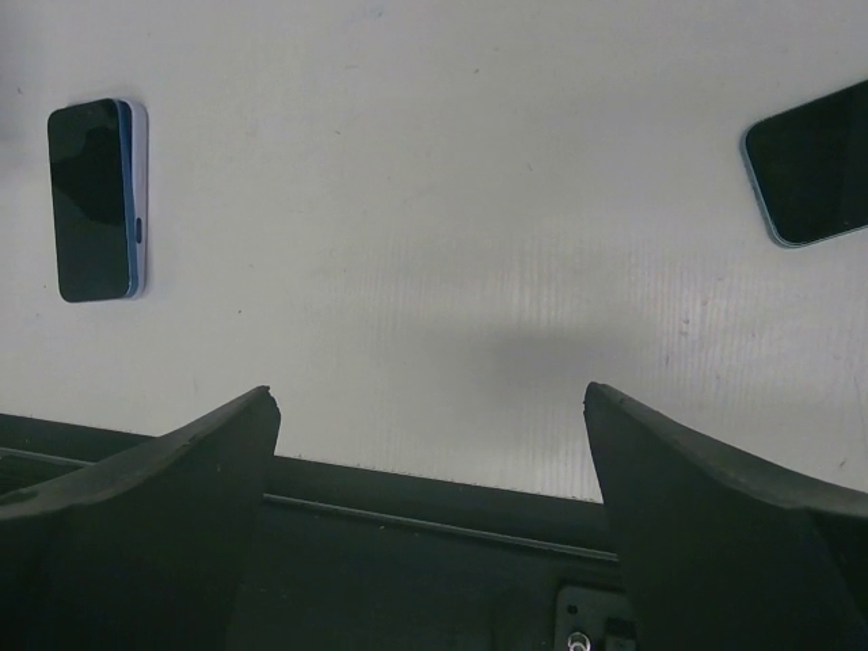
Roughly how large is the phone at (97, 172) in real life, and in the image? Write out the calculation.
Real size ≈ 15.3 cm
Edges: (97, 101), (97, 300)
Size in the image = 300 - 101 = 199 px
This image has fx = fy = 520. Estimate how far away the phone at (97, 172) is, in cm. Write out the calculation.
Distance = focal length · real size / size in the image = 520 · 15.3 / 199 = 40.0 cm
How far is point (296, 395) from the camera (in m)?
0.37
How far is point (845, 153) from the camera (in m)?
0.26
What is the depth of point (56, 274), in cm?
42.4
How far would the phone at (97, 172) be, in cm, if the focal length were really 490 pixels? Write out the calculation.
Distance = focal length · real size / size in the image = 490 · 15.3 / 199 = 37.7 cm
